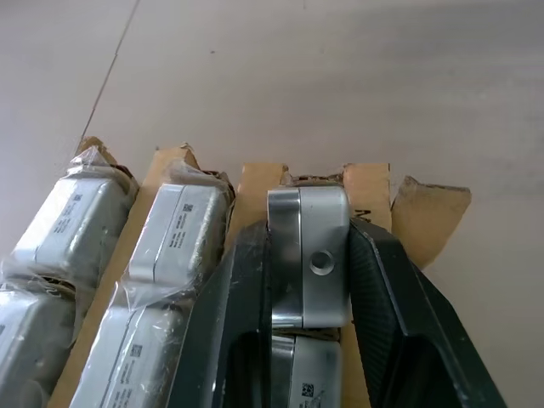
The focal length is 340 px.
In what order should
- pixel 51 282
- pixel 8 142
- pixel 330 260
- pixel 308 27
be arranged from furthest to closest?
1. pixel 308 27
2. pixel 8 142
3. pixel 51 282
4. pixel 330 260

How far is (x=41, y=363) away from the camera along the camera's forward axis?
0.333 ft

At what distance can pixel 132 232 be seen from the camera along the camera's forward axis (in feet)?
0.424

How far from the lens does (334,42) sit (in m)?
0.233

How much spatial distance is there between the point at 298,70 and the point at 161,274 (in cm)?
16.6

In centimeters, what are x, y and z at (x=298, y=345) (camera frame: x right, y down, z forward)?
(0.7, 4.0, 9.5)

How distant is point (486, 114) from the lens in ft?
0.618

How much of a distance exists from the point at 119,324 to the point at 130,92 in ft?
0.564

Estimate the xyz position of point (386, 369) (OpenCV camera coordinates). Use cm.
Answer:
(2.1, 3.1, 6.3)

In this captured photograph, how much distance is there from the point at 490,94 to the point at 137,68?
22.9 cm

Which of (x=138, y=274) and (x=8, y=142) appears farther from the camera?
(x=8, y=142)

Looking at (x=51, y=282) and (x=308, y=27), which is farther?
(x=308, y=27)

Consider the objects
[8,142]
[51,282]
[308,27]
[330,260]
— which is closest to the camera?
[330,260]

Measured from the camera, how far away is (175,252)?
0.366ft

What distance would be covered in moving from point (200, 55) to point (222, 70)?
25mm

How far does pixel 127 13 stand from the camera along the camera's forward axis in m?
0.272

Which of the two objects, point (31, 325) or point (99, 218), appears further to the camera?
point (99, 218)

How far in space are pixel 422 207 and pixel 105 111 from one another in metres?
0.195

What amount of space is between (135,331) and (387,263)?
0.074m

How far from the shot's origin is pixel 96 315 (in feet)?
0.373

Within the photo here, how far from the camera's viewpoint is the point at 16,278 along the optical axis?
0.112 meters

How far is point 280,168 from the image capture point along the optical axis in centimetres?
14.0

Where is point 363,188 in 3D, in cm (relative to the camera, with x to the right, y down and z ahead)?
(3.3, -0.6, 12.5)
